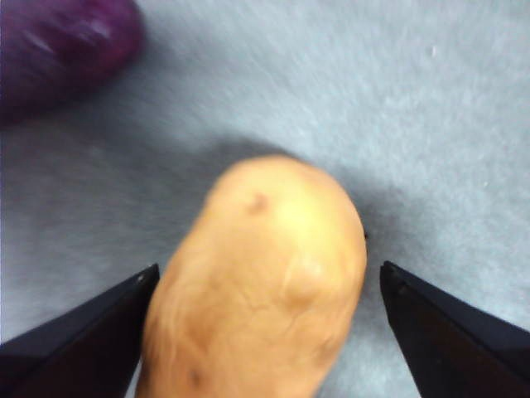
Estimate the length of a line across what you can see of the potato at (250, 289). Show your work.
Real span ≈ 5.4 cm
Endpoints: (168, 262), (350, 322)
Apparent span = √((350 - 168)² + (322 - 262)²) = 192 px
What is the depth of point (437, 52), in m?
0.145
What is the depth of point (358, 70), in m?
0.149
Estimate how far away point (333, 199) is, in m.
0.114
